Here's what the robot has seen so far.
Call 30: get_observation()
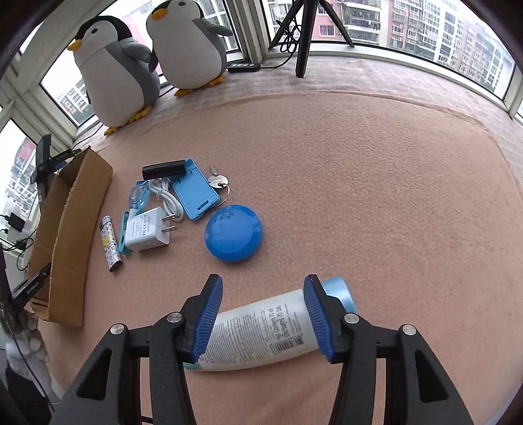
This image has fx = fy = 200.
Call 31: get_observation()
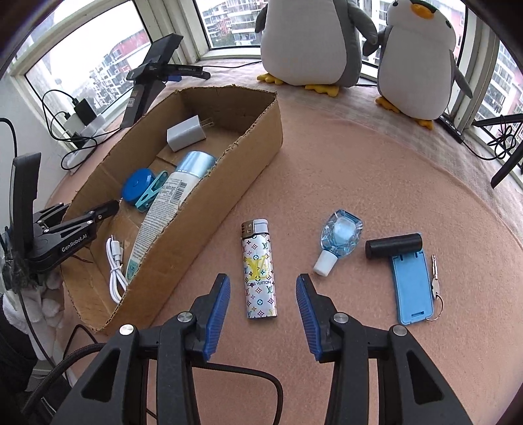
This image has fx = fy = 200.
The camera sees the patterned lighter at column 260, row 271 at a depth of 15.3 cm.
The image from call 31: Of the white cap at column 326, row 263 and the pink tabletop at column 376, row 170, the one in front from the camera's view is the white cap.
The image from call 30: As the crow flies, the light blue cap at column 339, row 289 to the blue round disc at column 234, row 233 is 9.3 cm.
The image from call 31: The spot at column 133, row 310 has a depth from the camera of 11.5 cm.
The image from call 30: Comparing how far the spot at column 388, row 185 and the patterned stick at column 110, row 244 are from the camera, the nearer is the spot at column 388, row 185.
